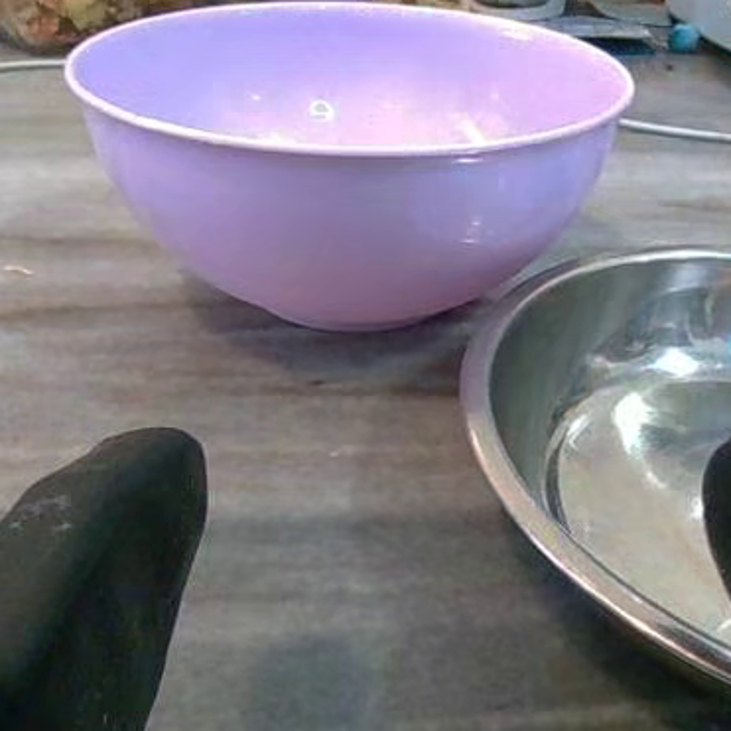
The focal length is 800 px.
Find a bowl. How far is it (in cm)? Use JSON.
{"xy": [349, 154], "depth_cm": 15.2}
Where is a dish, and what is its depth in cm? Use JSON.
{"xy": [659, 487], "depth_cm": 17.7}
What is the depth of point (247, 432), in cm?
18.2
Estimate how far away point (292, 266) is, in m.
0.181
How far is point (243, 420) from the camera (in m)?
0.185
